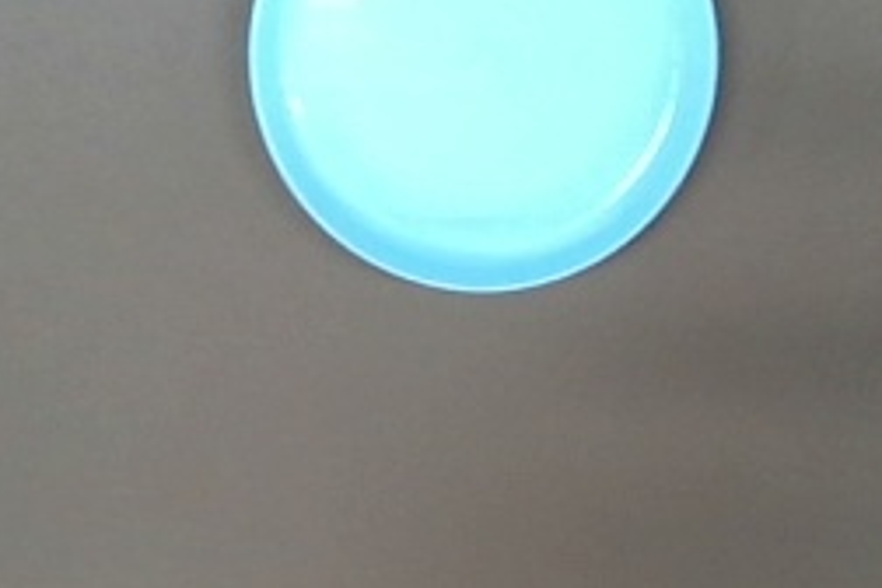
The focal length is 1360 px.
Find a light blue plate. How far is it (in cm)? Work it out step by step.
Position in the image: (488, 15)
Edges: (250, 54), (715, 54)
Size in the image = 715 - 250 = 465 px
Actual size ≈ 18.6 cm
Distance = focal length × actual size / size in the image = 1360 × 18.6 / 465 = 54.4 cm
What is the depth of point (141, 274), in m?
0.583
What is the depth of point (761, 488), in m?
0.602
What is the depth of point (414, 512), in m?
0.609
